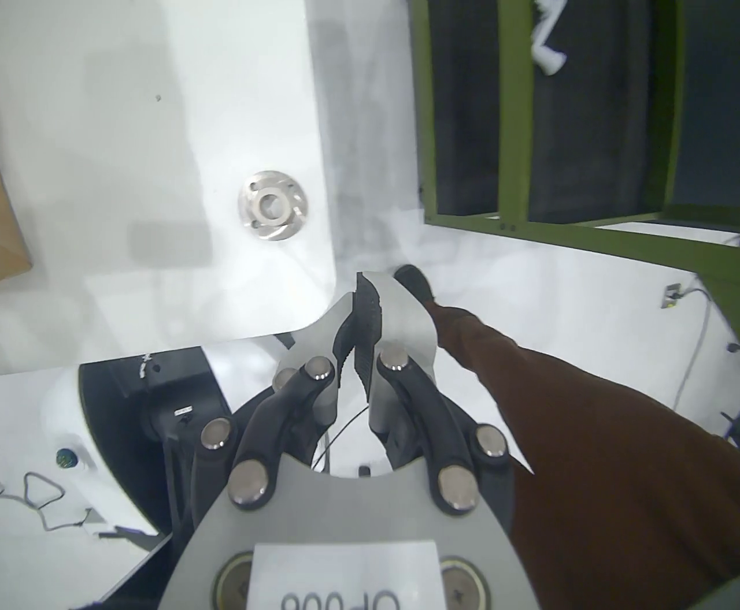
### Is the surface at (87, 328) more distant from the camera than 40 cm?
no

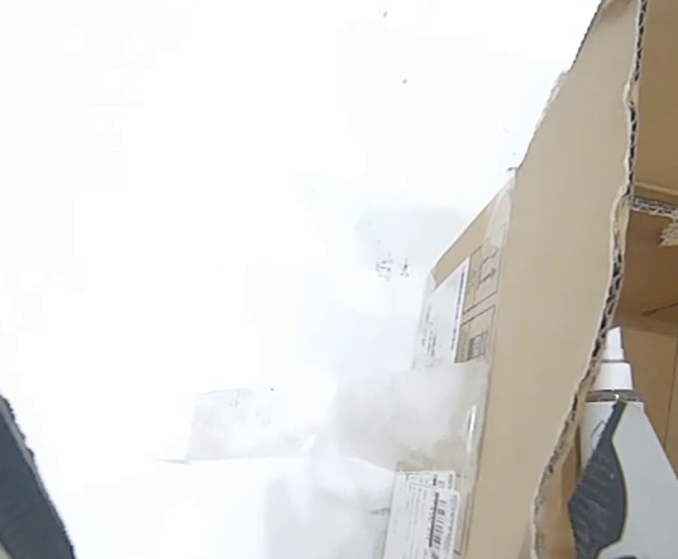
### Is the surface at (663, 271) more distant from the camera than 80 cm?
no

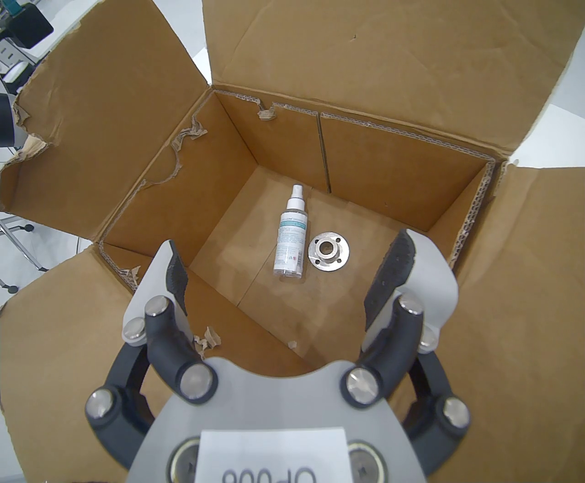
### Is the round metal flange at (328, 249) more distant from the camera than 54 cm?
no

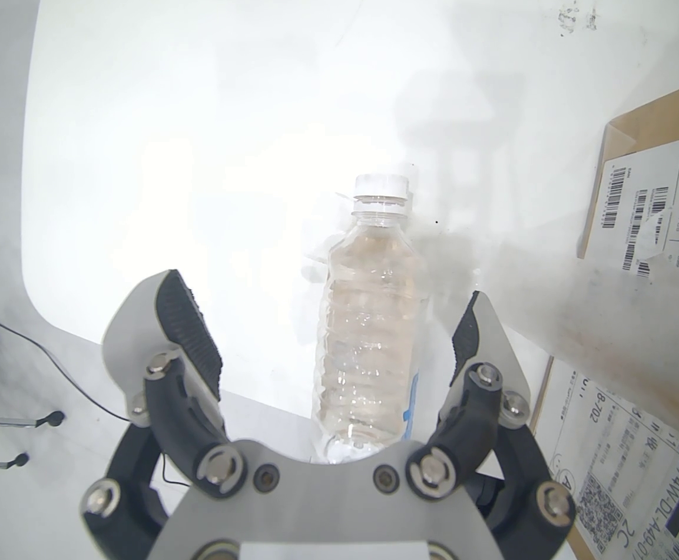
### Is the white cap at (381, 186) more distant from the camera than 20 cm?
no

